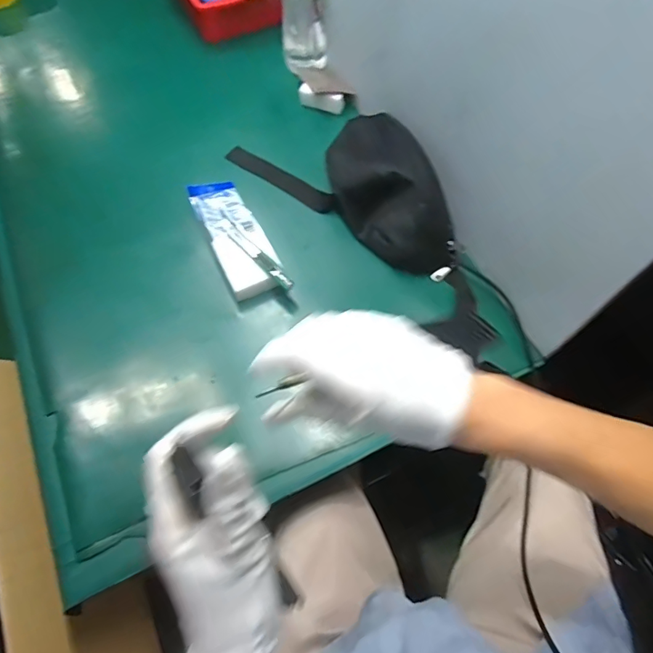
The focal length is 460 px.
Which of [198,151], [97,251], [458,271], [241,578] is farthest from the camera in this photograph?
[198,151]

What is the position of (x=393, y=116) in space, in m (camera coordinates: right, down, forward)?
(0.101, -0.313, 0.690)

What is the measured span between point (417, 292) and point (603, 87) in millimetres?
312

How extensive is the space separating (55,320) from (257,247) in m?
0.303

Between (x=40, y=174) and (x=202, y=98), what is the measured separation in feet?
1.049

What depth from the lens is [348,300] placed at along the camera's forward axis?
2.219ft

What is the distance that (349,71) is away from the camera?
80.0 centimetres

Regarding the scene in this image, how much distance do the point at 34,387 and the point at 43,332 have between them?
0.280 feet

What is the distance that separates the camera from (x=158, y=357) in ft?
2.220

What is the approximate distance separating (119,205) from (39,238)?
0.137 meters

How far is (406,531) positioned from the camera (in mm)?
1158

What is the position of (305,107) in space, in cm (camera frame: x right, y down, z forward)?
(-3.7, -38.3, 80.8)

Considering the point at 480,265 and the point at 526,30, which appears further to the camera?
the point at 480,265

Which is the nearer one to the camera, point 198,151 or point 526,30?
point 526,30

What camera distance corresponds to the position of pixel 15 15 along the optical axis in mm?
994

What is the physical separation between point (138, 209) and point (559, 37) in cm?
66.2

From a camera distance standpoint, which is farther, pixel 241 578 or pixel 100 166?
pixel 100 166

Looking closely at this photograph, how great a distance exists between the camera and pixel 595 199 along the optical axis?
1.567 ft

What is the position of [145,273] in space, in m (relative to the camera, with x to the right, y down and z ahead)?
(-0.296, -0.087, 0.756)

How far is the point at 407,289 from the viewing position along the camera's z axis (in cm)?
65.9

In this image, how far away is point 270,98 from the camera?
32.56 inches

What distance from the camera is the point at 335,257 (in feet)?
2.278

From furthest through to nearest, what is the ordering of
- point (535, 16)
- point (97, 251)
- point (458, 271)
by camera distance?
point (97, 251) > point (458, 271) > point (535, 16)
